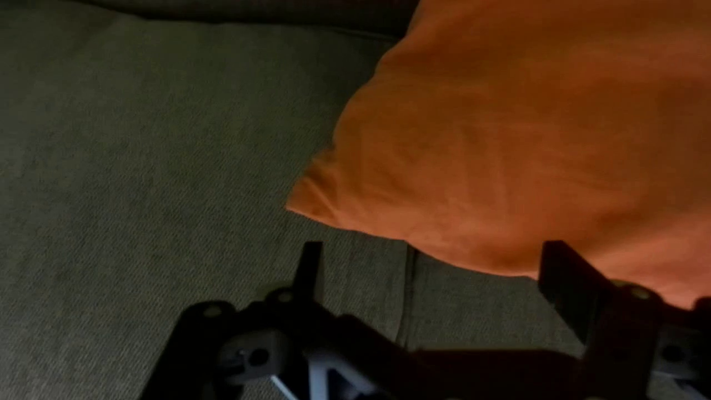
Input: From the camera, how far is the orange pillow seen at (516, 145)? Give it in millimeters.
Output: Roughly 230 mm from the viewpoint.
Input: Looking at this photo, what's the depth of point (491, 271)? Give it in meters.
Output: 0.251 m or so.
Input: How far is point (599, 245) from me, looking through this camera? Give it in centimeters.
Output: Its depth is about 22.3 cm.
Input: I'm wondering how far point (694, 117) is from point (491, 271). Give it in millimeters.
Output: Around 130 mm, point to point.
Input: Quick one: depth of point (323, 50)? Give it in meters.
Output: The camera is 0.401 m from point (323, 50).
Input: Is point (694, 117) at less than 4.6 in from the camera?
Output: no
